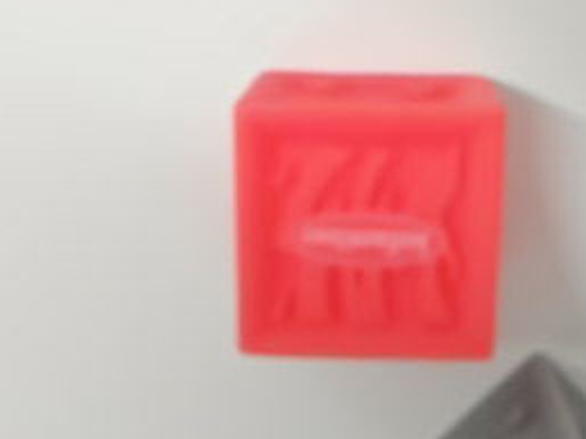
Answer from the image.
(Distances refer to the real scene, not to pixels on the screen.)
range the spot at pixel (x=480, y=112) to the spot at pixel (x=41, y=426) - 15.0 centimeters
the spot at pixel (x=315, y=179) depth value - 22.9 centimeters
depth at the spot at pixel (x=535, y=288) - 28.6 centimeters
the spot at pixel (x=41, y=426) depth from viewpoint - 30.5 centimeters
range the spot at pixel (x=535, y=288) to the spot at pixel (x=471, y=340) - 5.7 centimeters
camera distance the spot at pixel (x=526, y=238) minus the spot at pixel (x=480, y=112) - 5.7 centimeters
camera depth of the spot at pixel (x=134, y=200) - 28.8 centimeters
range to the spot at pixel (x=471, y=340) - 23.5 centimeters
